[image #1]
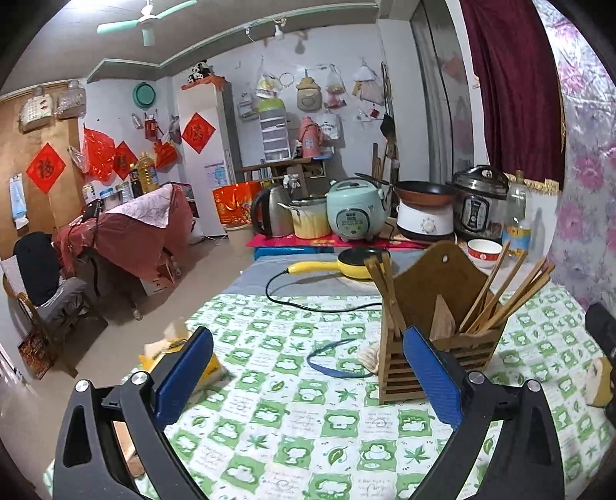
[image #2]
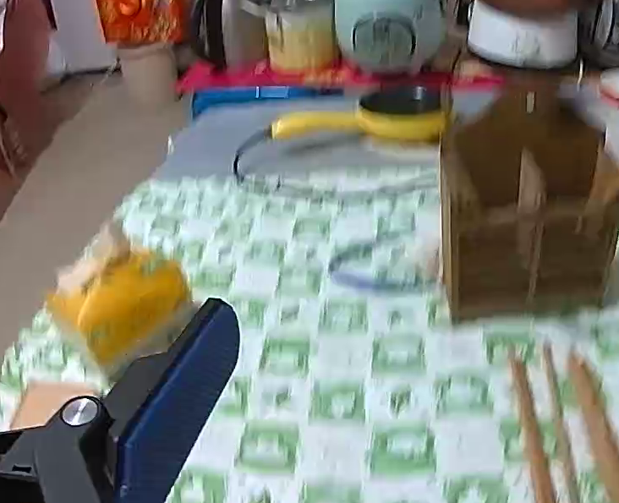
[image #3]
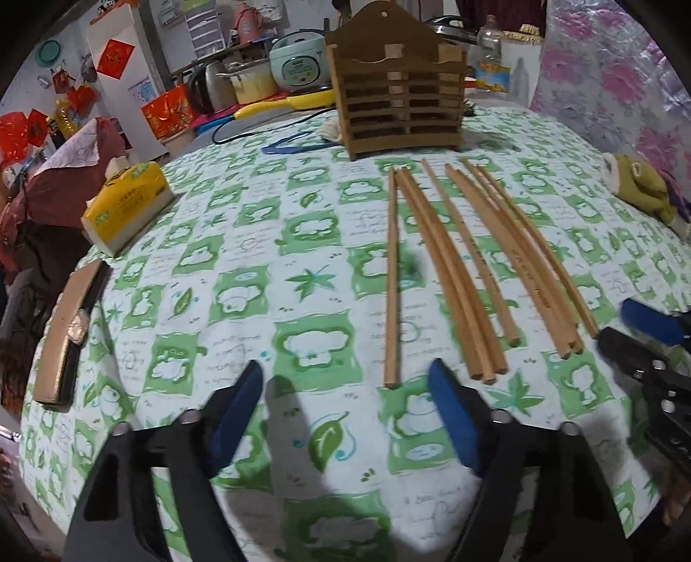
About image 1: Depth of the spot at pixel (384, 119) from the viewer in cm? 188.8
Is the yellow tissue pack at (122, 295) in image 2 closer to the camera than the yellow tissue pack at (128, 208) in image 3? no
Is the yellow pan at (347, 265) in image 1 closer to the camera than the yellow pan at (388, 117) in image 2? yes
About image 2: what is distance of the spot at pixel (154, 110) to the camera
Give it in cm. 205.7
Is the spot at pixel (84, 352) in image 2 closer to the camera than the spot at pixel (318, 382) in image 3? no
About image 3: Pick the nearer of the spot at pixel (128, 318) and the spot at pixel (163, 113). spot at pixel (128, 318)
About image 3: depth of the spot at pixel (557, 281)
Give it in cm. 14.0
